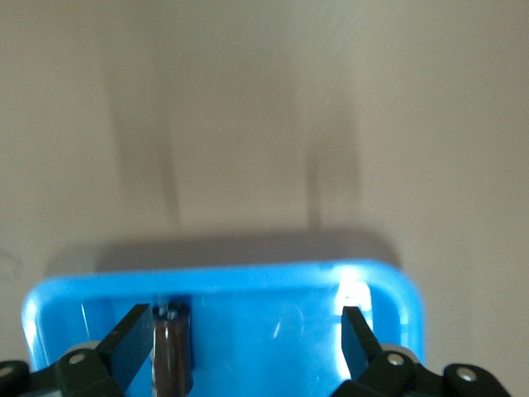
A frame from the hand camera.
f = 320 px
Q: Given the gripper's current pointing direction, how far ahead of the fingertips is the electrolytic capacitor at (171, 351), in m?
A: I'd say 0.048 metres.
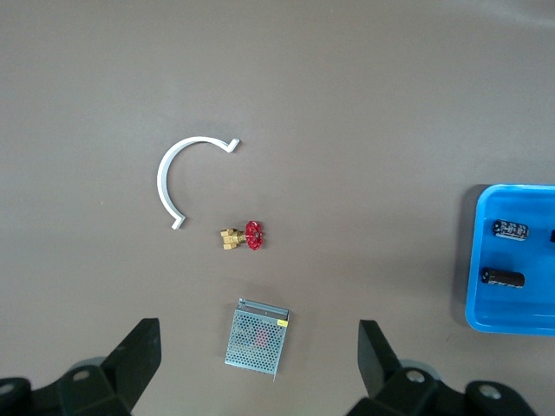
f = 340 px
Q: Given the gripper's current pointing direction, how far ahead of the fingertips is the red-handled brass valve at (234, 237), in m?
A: I'd say 0.442 metres.
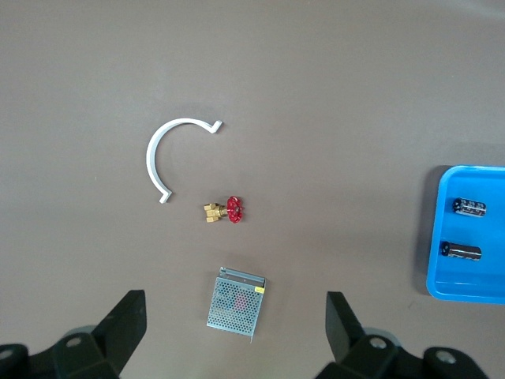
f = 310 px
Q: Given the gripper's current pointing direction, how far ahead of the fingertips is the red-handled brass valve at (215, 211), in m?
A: I'd say 0.441 metres.
